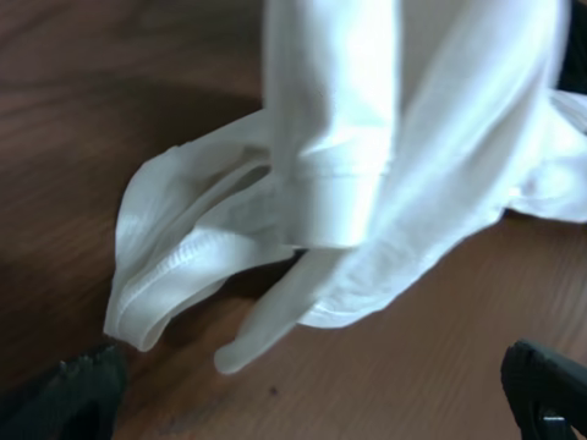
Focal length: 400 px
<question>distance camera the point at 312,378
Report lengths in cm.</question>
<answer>Maybe 22.4 cm.</answer>
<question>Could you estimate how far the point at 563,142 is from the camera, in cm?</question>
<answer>Looks like 31.2 cm.</answer>
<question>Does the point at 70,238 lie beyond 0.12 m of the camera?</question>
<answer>yes</answer>
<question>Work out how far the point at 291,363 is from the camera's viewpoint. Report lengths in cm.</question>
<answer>Approximately 22.4 cm.</answer>
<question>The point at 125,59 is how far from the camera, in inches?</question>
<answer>The camera is 11.8 in from the point at 125,59.</answer>
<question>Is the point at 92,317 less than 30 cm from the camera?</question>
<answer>yes</answer>
